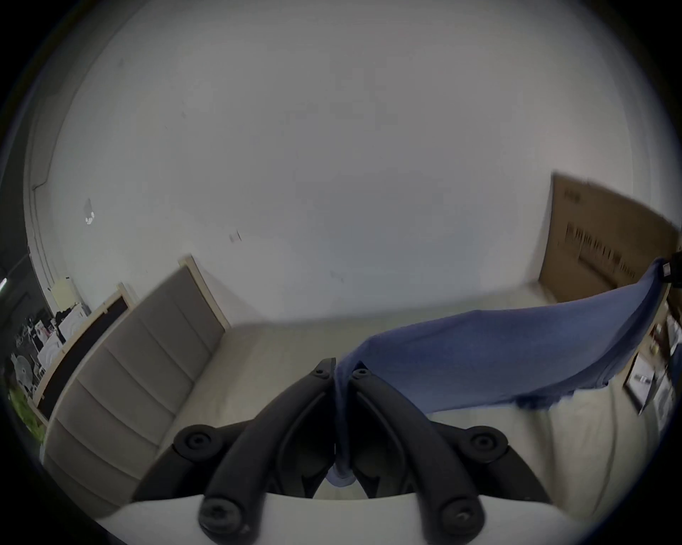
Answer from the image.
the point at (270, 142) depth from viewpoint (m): 0.511
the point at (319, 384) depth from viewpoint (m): 0.083
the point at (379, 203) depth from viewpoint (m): 0.589
